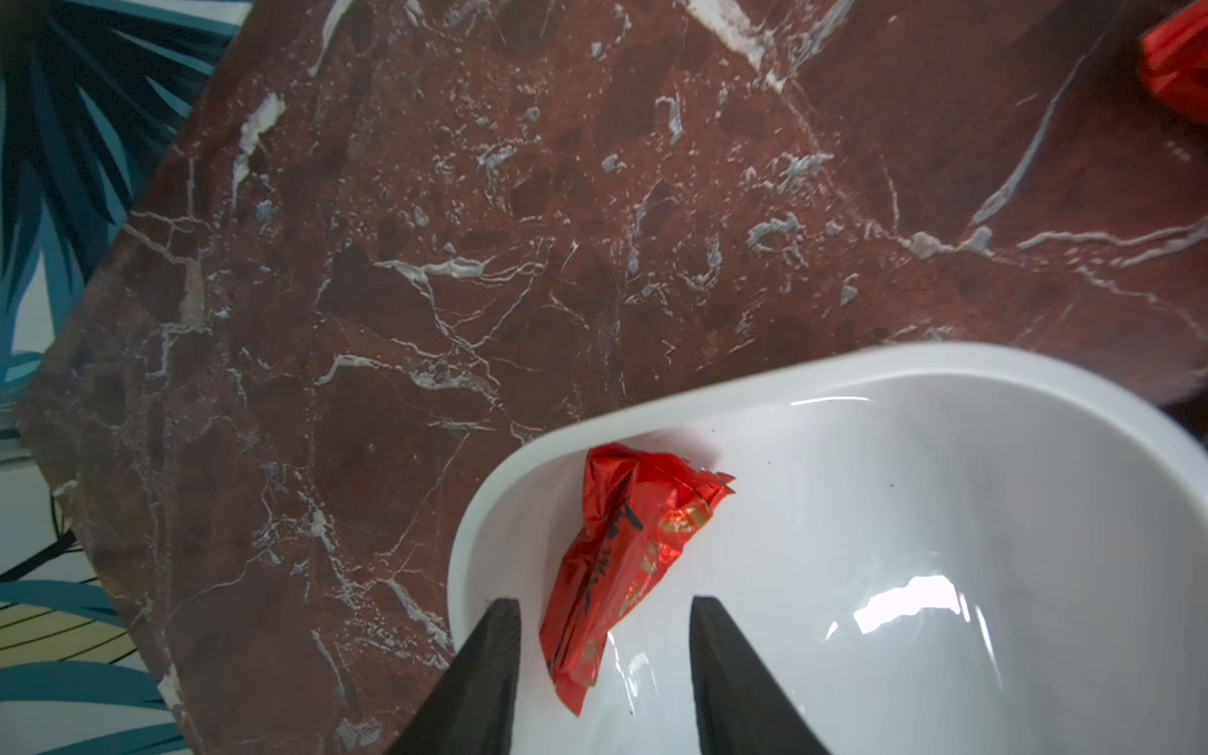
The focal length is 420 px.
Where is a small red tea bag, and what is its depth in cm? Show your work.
Location: (652, 499)
Edges: (541, 644), (672, 455)
Apparent size = √((672 - 541)² + (644 - 455)²) = 230 px
Physical size ≈ 7.1 cm
Depth = focal length · physical size / apparent size = 420 · 7.1 / 230 = 13.0 cm
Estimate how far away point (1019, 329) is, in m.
0.128
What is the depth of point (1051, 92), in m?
0.120
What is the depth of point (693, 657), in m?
0.093
